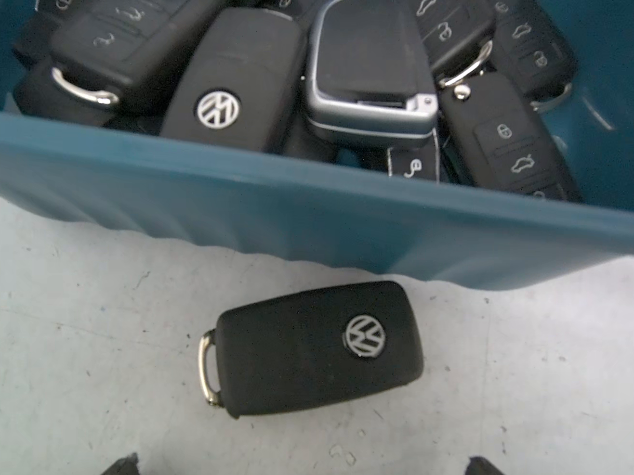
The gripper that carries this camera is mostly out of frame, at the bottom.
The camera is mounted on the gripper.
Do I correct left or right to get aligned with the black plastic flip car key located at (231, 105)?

Left!

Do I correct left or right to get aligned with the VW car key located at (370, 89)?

Right!

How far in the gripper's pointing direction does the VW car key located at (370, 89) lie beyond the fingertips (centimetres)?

4.3 centimetres more.

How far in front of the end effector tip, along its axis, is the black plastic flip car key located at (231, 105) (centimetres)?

About 3.8 centimetres, forward only.

